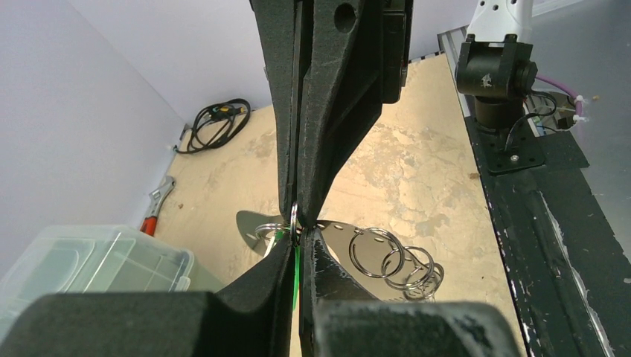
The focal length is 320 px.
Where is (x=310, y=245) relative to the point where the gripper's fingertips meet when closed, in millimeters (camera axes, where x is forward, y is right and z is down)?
(-27, 4, 0)

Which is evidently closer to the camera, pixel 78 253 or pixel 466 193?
pixel 78 253

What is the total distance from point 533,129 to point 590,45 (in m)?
0.192

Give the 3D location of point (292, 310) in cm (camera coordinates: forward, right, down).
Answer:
(9.1, -0.8, 3.7)

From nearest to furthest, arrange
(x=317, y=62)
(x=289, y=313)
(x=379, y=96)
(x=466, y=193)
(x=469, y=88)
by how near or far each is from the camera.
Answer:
(x=289, y=313)
(x=317, y=62)
(x=379, y=96)
(x=469, y=88)
(x=466, y=193)

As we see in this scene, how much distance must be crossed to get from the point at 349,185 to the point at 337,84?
43.6 cm

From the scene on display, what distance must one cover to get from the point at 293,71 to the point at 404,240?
0.373m

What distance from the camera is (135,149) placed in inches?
31.12

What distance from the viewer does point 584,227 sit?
361 millimetres

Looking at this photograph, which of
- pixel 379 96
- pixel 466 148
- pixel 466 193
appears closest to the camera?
pixel 379 96

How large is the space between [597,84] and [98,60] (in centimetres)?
97.5

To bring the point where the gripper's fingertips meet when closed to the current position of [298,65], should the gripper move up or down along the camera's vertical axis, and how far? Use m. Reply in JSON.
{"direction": "up", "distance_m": 0.068}

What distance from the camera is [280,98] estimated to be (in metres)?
0.124

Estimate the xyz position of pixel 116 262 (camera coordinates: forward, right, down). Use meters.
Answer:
(0.358, -0.231, 0.092)

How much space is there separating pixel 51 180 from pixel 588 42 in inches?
38.84

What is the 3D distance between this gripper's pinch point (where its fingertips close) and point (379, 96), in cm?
7.7

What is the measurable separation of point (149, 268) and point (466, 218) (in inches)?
16.29

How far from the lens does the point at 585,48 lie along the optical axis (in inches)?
20.13

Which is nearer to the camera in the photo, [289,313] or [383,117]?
[289,313]

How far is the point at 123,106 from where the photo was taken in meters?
0.778

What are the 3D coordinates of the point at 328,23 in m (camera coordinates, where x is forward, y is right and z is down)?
(0.114, 0.003, -0.057)

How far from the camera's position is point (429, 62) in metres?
0.664

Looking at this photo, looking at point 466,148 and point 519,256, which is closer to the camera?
point 519,256

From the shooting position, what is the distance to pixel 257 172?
67.4 cm

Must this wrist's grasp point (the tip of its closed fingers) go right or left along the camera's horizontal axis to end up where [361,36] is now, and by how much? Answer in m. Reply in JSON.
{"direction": "right", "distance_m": 0.025}

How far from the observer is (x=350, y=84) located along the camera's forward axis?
138 millimetres

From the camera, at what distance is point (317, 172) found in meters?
0.126
